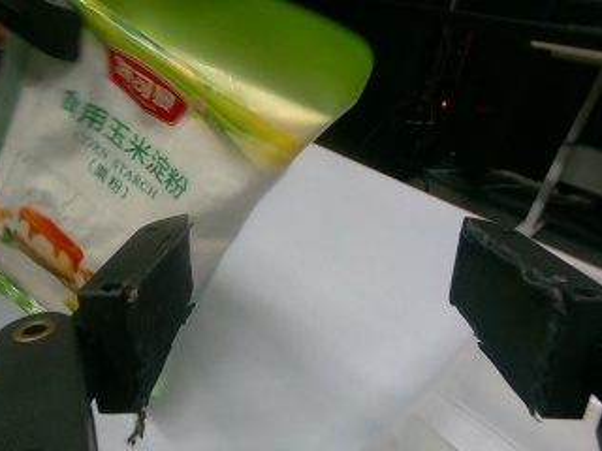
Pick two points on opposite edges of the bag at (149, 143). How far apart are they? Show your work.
Physical size: about 10.9 cm
Endpoints: (48, 57), (242, 221)
Size in pixels = sqrt((242 - 48)^2 + (221 - 57)^2) = 254 px
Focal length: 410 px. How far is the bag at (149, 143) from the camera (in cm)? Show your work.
Distance = focal length * physical size / size in pixels = 410 * 10.9 / 254 = 17.6 cm
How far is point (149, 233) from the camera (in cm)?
8.5
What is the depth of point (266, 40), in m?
0.157
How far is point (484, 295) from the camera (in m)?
0.086
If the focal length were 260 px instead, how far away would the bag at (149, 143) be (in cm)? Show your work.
Distance = focal length * physical size / size in pixels = 260 * 10.9 / 254 = 11.2 cm
